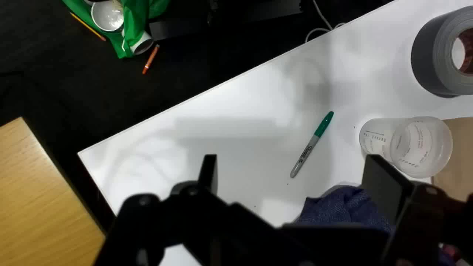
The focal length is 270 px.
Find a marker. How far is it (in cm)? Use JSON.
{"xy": [311, 146], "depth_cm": 46.8}
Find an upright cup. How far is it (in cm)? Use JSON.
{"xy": [405, 146], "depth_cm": 45.8}
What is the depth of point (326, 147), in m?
0.49
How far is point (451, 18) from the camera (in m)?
0.43
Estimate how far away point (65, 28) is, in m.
1.08
